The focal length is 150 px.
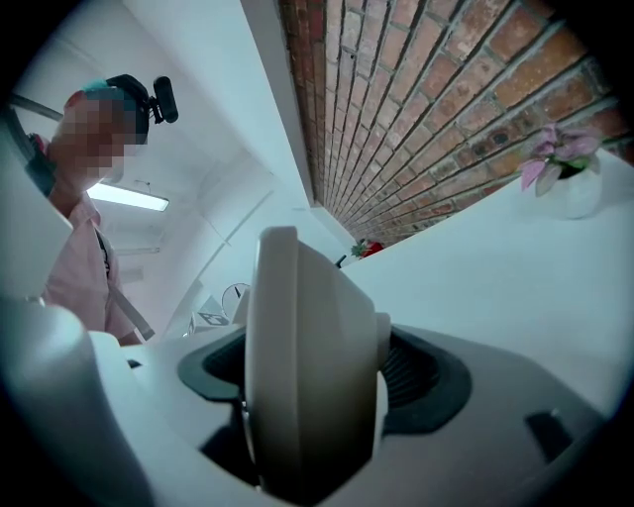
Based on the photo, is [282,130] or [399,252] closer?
[399,252]

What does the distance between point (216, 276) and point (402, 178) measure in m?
3.012

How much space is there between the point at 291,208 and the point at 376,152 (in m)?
1.959

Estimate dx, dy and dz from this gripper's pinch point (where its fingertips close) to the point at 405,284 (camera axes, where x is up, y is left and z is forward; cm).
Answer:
(-0.3, -15.9, 12.4)

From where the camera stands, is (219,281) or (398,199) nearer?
(398,199)

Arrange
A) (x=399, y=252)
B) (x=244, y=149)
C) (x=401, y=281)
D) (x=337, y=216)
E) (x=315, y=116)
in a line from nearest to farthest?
(x=401, y=281) < (x=399, y=252) < (x=315, y=116) < (x=337, y=216) < (x=244, y=149)

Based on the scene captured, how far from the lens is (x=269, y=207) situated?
2.344 meters

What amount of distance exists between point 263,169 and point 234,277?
1.954 m

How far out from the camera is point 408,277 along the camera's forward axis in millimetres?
234

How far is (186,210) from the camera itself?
91.79 inches

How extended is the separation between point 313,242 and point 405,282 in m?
2.099

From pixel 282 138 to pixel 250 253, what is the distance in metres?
2.025

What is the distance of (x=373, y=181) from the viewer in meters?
0.680

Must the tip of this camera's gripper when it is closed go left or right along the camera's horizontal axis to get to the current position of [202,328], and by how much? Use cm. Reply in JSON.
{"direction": "left", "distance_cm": 14.6}

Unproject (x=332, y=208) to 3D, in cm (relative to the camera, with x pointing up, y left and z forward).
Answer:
(53.6, -19.4, 179.4)

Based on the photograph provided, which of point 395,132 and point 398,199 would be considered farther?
point 398,199

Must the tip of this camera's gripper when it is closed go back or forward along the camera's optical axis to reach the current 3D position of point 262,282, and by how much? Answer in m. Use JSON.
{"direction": "back", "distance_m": 0.054}

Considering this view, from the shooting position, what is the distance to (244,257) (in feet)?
7.880

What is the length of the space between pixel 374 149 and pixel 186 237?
11.300 ft

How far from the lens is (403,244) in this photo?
0.330 meters

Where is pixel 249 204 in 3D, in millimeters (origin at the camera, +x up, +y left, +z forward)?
(809, 1145, 2361)

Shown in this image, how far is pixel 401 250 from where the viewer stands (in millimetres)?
319

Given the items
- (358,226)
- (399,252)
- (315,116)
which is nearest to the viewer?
(399,252)

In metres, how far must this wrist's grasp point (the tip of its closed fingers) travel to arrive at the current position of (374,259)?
0.356

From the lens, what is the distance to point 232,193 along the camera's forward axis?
236.9 centimetres

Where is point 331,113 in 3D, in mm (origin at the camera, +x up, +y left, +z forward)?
(571, -61, 485)

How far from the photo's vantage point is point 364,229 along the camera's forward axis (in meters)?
1.436
